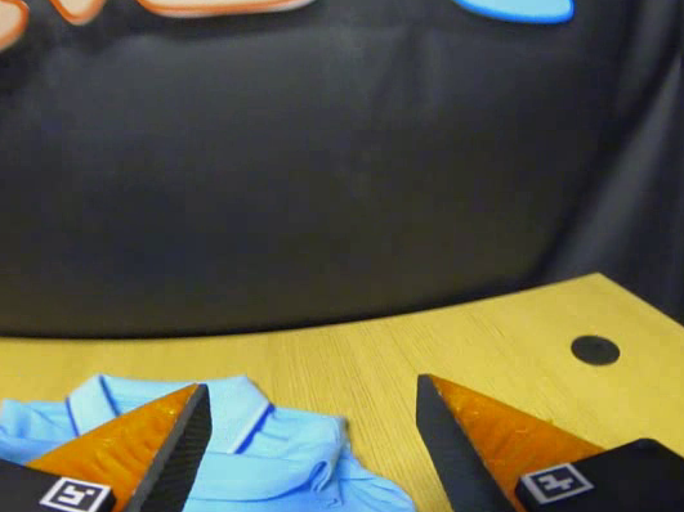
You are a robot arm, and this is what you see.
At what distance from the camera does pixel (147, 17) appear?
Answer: approximately 9.1 in
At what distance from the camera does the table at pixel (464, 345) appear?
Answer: approximately 14.7 in
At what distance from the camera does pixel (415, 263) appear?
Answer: approximately 16.1 in
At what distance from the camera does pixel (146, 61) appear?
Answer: approximately 9.7 in
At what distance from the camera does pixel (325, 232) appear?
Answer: approximately 14.3 in
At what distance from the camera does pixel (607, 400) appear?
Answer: approximately 10.9 in
